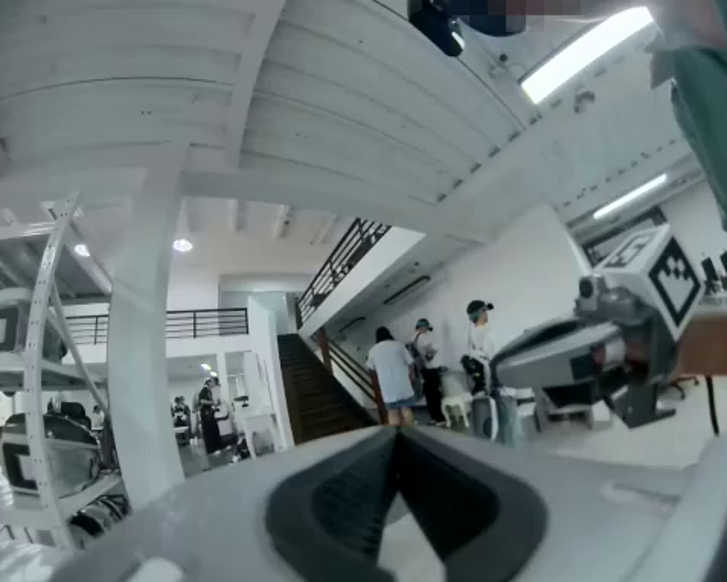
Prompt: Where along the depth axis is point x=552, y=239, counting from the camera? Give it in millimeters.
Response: It's about 2493 mm away.

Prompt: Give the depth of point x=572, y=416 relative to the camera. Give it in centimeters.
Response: Looks like 213.8 cm.

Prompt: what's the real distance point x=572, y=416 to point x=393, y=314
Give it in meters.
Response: ~3.808 m

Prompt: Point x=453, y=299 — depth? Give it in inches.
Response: About 149.1 in.

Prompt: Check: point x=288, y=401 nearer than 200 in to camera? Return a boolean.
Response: true

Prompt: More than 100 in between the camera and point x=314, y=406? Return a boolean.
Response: true

